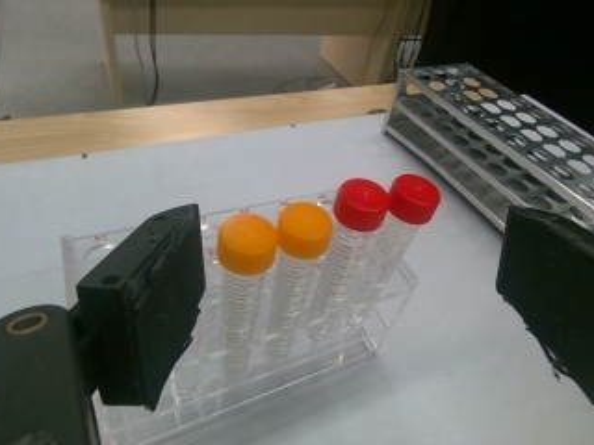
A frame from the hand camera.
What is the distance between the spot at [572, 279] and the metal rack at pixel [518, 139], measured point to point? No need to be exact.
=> I get 30cm.
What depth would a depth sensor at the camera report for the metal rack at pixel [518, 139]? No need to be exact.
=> Roughly 33cm.
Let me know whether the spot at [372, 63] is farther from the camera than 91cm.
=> Yes.
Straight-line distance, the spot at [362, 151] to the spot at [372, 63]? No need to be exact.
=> Estimated: 158cm.
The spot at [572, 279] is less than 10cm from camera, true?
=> Yes.
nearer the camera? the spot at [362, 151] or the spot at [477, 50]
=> The spot at [362, 151] is closer to the camera.
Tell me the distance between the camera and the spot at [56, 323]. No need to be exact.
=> The depth is 6cm.
